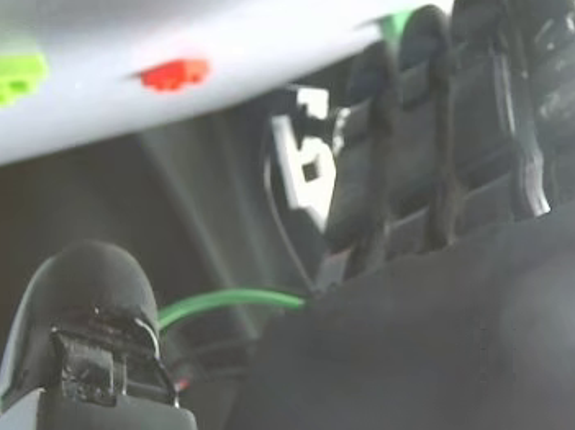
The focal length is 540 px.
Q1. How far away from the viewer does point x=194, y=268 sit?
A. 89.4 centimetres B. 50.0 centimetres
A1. A

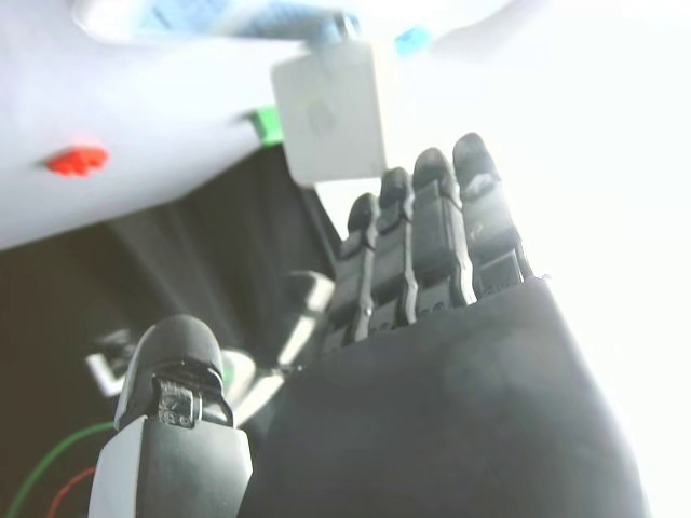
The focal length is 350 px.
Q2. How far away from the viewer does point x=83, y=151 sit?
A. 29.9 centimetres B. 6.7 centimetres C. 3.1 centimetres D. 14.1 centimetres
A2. A

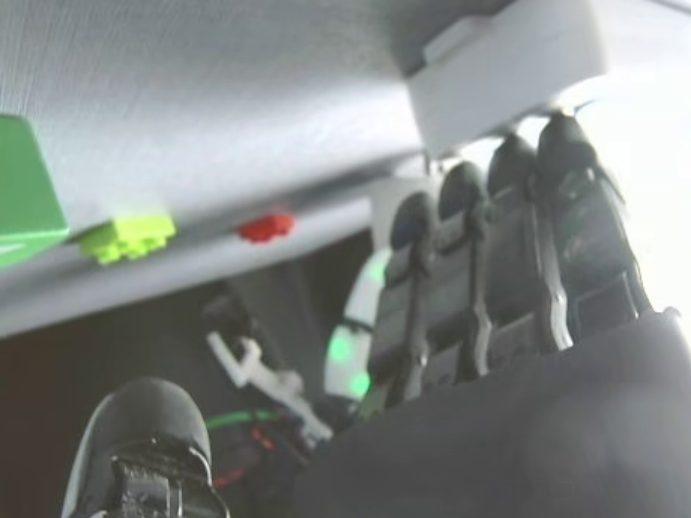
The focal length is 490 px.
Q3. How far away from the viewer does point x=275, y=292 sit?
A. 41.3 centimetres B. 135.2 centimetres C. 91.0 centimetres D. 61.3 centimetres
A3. C

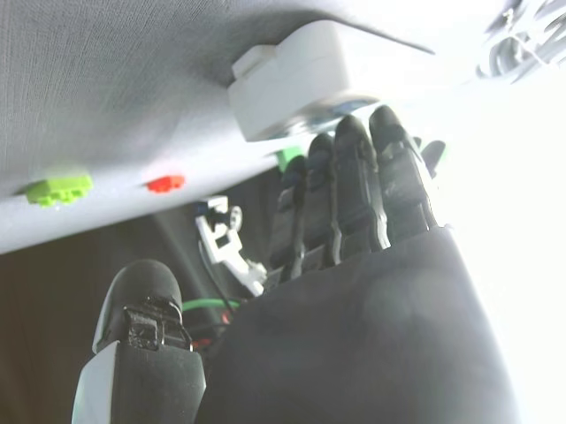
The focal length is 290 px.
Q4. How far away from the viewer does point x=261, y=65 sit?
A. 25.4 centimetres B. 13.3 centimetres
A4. B

